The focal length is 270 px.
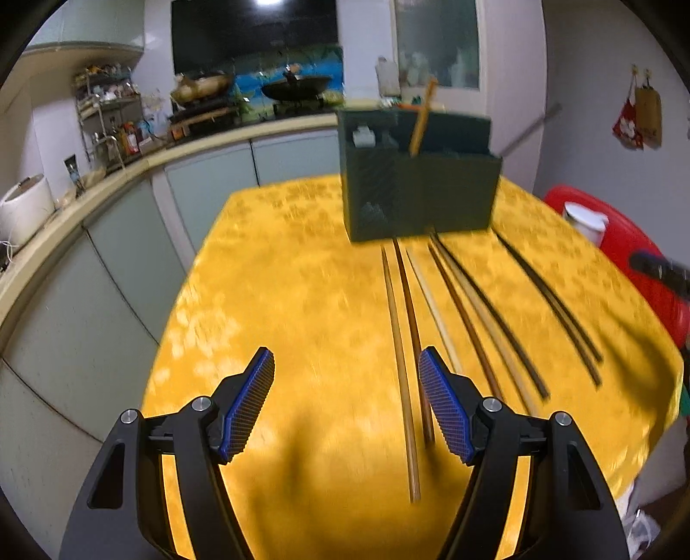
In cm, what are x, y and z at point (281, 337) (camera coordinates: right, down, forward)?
(-5.5, 4.5, 22.5)

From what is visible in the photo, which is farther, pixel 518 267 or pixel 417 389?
pixel 518 267

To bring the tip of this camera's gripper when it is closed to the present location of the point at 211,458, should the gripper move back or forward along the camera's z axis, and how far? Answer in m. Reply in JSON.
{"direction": "back", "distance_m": 0.078}

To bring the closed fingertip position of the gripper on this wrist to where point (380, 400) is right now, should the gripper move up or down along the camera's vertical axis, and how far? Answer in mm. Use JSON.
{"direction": "down", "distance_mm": 47}

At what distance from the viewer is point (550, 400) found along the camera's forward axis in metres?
0.151

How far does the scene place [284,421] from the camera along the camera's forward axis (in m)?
0.167

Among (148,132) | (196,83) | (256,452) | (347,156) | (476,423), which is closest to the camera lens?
(476,423)

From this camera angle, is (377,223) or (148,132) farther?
(148,132)

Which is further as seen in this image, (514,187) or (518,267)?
(514,187)

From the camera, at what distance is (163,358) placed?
20.7 centimetres

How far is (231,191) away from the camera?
2.992ft

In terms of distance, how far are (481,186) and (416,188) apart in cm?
9.3

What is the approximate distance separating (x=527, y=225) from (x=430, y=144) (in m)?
0.224

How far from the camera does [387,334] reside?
222mm

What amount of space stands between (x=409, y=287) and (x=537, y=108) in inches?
38.05

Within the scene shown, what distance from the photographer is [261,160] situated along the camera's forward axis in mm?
865

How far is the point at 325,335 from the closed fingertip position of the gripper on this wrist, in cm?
9.7

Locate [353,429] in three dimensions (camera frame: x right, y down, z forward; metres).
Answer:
(0.006, 0.097, 0.161)

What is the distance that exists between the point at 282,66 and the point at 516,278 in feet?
4.810

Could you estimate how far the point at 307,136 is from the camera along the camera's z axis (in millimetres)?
839

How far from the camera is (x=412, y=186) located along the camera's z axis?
28.4cm

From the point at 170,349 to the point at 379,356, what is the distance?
20.0 centimetres

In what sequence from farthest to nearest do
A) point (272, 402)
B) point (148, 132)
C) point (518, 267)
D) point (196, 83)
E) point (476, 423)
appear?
1. point (148, 132)
2. point (196, 83)
3. point (518, 267)
4. point (272, 402)
5. point (476, 423)

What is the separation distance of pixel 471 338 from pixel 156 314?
0.981m

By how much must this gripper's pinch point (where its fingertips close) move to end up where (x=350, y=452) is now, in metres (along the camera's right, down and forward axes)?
(0.005, 0.073, 0.018)

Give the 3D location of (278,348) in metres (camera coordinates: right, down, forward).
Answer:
(-0.055, 0.053, 0.216)

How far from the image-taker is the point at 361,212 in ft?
0.987
